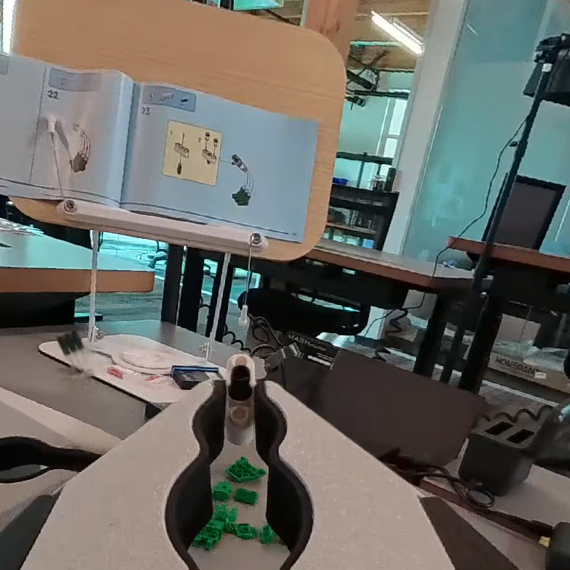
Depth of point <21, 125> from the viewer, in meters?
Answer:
about 0.62 m
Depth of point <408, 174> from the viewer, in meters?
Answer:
about 4.26 m
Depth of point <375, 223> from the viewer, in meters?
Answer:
about 2.98 m
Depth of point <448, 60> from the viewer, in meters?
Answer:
about 4.16 m
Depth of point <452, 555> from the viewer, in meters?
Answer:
about 0.08 m
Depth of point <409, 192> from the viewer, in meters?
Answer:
about 4.22 m
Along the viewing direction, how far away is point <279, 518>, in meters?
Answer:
about 0.10 m
